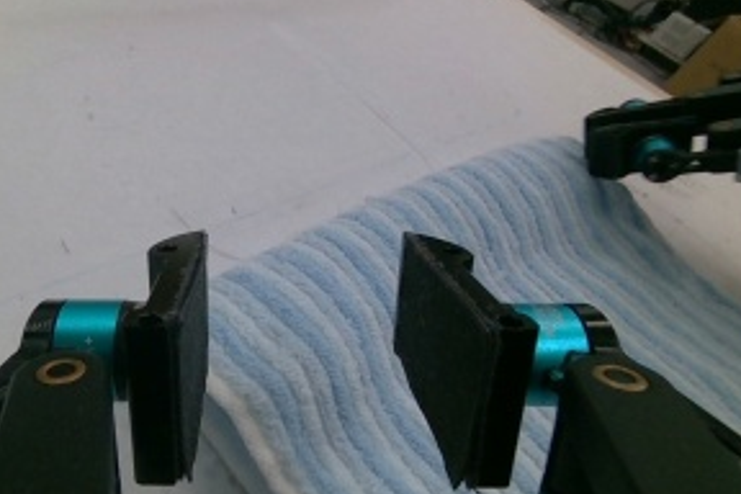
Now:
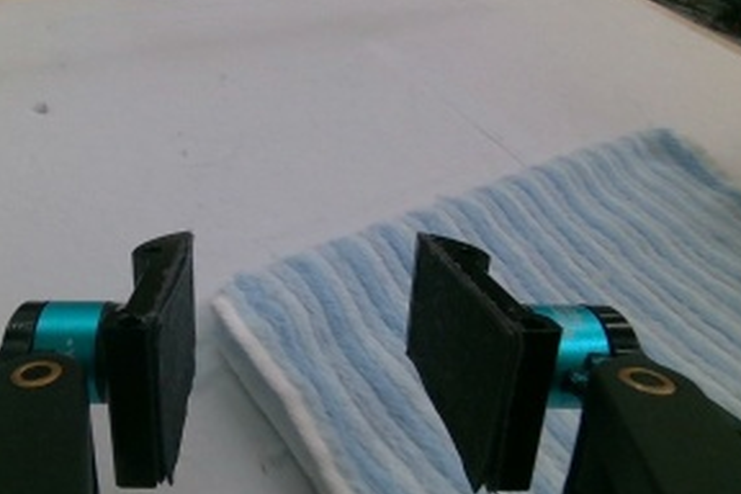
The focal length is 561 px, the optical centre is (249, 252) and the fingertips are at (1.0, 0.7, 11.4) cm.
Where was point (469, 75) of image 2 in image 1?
[366, 62]
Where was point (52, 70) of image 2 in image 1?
out of view
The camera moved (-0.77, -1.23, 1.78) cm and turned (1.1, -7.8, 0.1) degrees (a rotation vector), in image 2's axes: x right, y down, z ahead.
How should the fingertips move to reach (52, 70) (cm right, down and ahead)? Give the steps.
Match in image 1: out of view, so can't triangulate
Estimated depth ~ 23.8 cm
Right of the camera = (x - centre x) * depth / focal length = (52 - 249) * 23.8 / 561 = -8.4 cm
Down from the camera = (y - centre y) * depth / focal length = (70 - 252) * 23.8 / 561 = -7.7 cm
Offset = (right, down, depth) - fingertips = (-8.4, -7.7, 23.8) - (1.0, 0.7, 11.4) = (-9.4, -8.4, 12.4) cm
Between the fingers? no
